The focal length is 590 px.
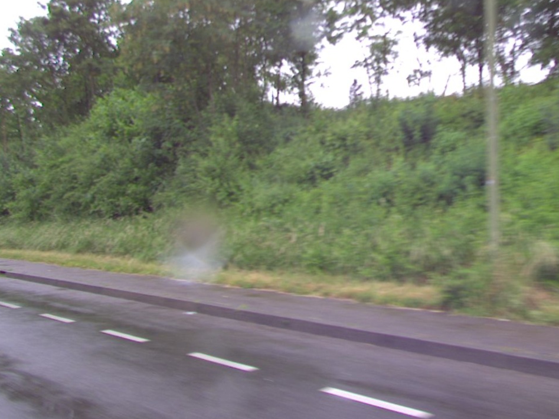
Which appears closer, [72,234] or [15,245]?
[72,234]

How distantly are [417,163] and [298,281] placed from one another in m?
4.35

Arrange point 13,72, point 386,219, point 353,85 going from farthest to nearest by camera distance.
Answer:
point 13,72, point 353,85, point 386,219

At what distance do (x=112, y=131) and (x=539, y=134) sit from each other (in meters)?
16.3

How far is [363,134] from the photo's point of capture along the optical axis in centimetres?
1643

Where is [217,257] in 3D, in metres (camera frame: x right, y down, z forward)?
(-1.28, 0.99, 12.96)

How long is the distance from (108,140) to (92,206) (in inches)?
151

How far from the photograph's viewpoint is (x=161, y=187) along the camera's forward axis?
18.5 metres

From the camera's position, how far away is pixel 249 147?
1776 centimetres

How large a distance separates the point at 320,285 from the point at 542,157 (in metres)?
4.52

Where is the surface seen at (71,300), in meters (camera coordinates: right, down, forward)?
(-3.67, 1.57, 11.30)

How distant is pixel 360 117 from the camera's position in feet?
59.2

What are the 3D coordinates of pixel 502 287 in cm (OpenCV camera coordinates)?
(283, 97, 718)

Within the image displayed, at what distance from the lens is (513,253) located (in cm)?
731

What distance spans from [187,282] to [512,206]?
6.33m

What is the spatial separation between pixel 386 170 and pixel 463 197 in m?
3.87

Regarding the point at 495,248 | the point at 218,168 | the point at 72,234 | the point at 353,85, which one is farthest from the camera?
the point at 353,85

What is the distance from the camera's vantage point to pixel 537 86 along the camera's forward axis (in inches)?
545

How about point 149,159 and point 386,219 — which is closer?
point 386,219

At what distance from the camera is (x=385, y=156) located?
14292mm

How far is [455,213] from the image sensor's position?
32.6 feet

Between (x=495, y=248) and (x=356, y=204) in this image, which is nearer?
(x=495, y=248)

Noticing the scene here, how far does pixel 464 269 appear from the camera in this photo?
24.5 ft
